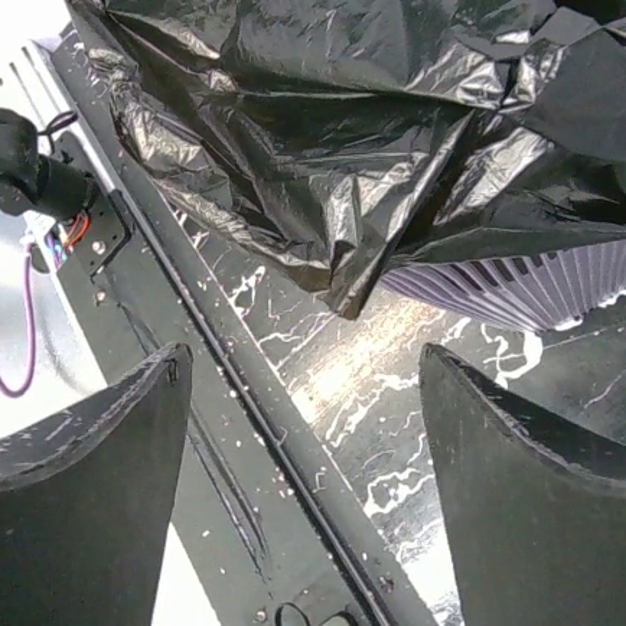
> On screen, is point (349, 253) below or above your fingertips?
Above.
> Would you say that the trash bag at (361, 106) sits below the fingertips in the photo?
No.
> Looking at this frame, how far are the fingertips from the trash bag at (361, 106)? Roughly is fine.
7 cm.
